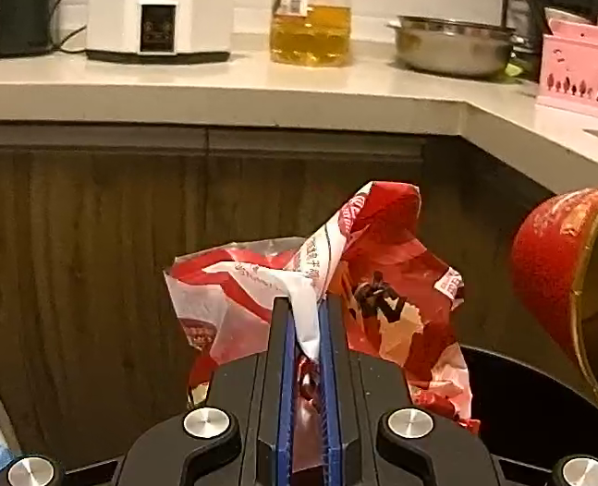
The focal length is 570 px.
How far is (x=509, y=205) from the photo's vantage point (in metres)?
0.649

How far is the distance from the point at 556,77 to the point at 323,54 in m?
0.438

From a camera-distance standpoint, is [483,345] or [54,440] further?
[54,440]

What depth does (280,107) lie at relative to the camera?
700 mm

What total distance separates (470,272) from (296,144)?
0.973 ft

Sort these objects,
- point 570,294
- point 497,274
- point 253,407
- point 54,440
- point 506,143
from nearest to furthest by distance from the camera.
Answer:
point 253,407
point 570,294
point 506,143
point 497,274
point 54,440

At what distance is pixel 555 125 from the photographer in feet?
2.026

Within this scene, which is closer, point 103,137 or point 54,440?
point 103,137

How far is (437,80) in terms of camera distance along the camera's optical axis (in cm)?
98.6

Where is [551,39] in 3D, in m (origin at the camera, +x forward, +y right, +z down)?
(0.776, 0.396, -0.310)

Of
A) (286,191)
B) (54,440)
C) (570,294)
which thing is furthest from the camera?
(54,440)

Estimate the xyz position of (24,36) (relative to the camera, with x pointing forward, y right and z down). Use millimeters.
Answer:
(918, -521, -375)

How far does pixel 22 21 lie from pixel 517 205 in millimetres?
902

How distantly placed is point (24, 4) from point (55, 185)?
1.478ft

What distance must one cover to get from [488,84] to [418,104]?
39.4 cm

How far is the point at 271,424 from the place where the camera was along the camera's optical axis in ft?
0.283

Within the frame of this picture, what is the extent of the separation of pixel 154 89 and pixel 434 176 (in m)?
0.401

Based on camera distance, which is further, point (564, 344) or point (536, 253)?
point (536, 253)

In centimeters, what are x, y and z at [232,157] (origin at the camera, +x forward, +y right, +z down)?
(73.3, -8.8, -11.2)

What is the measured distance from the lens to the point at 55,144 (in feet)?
2.274

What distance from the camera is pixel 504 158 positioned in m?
0.605

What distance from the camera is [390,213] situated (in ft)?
0.515

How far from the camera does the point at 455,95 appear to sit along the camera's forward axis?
76.5cm
